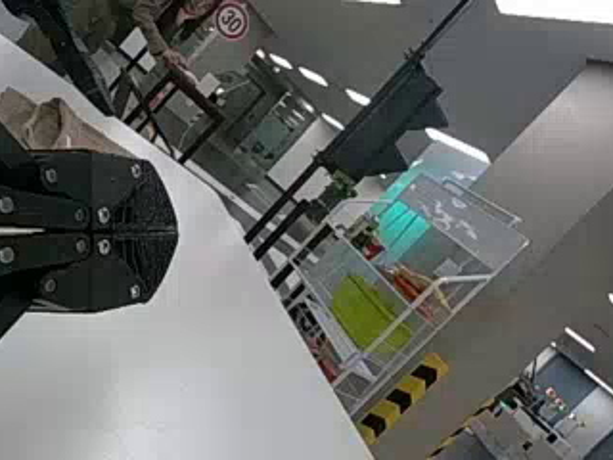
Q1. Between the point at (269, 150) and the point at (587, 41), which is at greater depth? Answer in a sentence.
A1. The point at (269, 150), it's more distant.

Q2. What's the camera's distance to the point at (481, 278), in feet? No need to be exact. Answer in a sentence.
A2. I'd estimate 6 ft.

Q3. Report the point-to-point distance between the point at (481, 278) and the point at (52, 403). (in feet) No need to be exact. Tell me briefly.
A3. 6 ft

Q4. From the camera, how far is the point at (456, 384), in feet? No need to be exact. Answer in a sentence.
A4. Its depth is about 8 ft.

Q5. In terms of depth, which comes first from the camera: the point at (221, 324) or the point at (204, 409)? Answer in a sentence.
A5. The closer one is the point at (204, 409).

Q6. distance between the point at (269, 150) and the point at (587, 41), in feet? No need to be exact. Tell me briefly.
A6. About 22 ft, straight-line.

